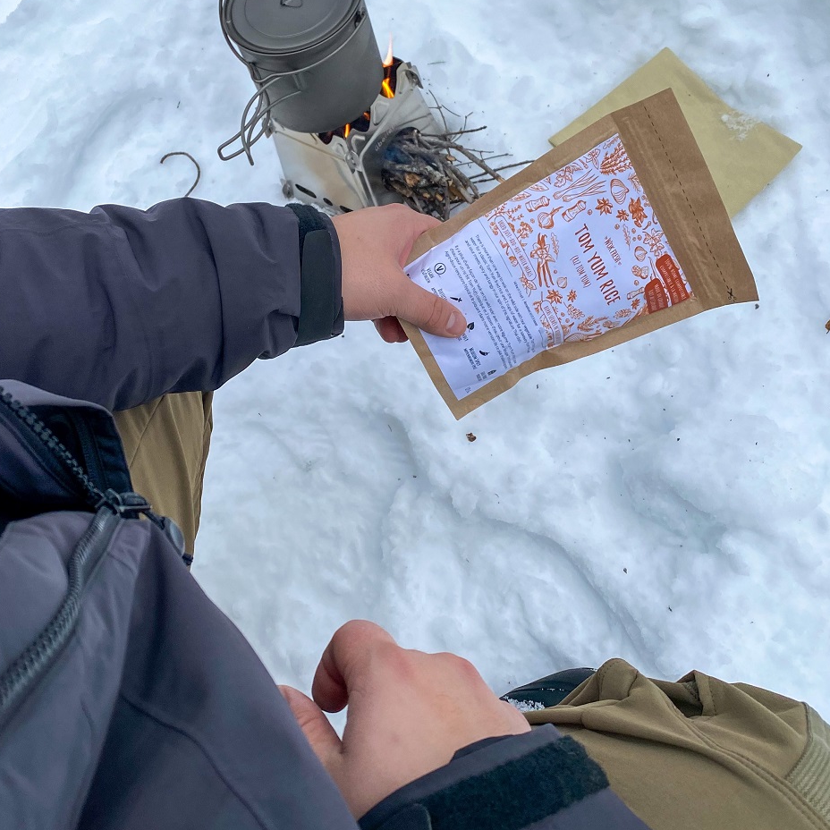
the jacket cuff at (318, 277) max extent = 99 millimetres.
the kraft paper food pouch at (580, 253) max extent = 258 millimetres.
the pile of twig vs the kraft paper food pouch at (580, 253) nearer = The kraft paper food pouch.
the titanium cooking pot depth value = 882 millimetres.
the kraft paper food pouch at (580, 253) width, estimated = 152 millimetres.
